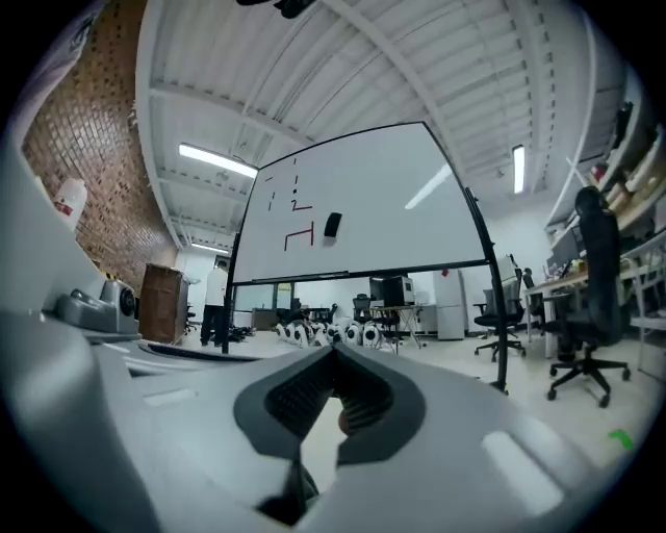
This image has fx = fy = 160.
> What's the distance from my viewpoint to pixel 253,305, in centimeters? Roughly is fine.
Roughly 465 cm
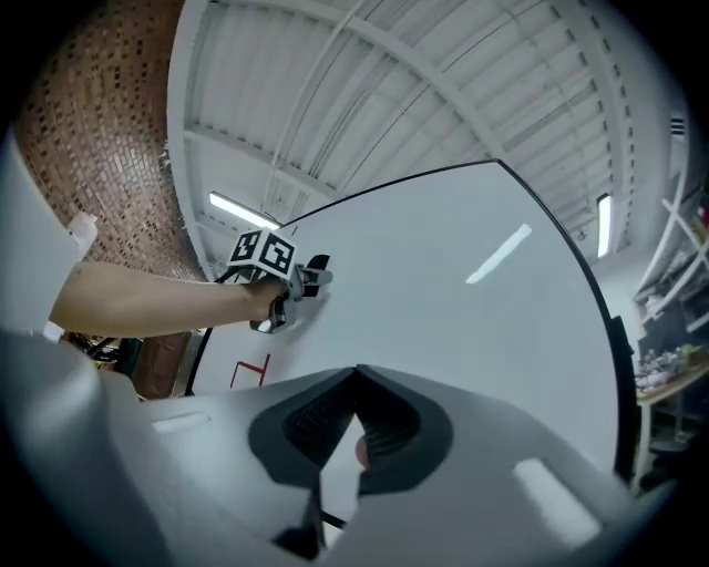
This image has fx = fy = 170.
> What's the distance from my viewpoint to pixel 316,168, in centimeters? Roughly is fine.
Roughly 161 cm
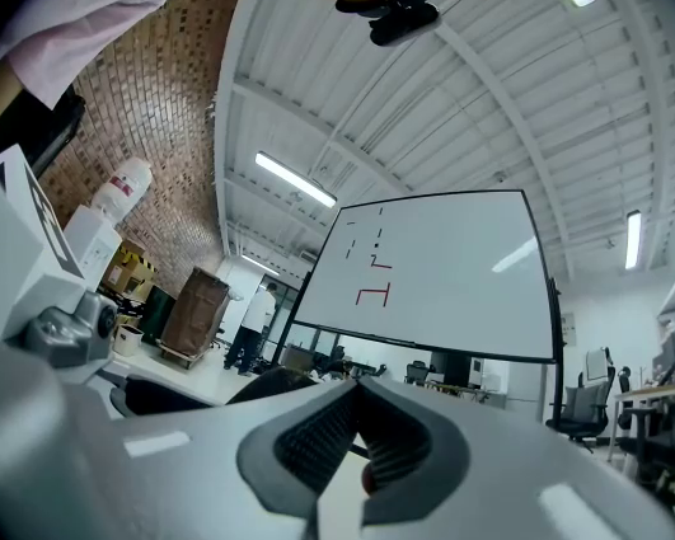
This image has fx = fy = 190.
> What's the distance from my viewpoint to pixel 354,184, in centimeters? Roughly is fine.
Roughly 259 cm
